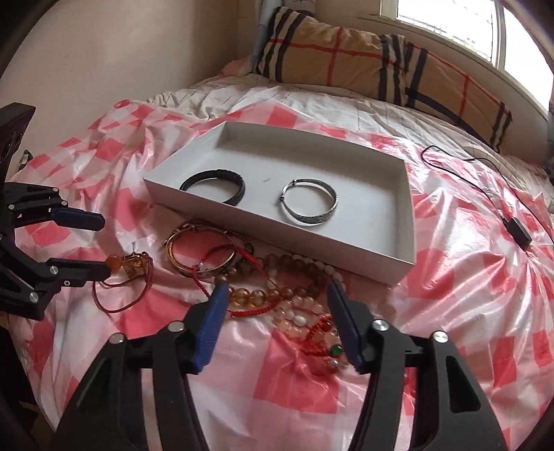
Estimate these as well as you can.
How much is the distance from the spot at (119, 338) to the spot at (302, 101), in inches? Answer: 27.6in
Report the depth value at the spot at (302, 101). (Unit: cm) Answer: 57.5cm
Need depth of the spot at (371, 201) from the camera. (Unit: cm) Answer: 23.7cm
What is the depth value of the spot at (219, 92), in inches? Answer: 23.6in
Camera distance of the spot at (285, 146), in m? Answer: 0.307m
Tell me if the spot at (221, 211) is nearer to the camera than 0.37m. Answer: yes
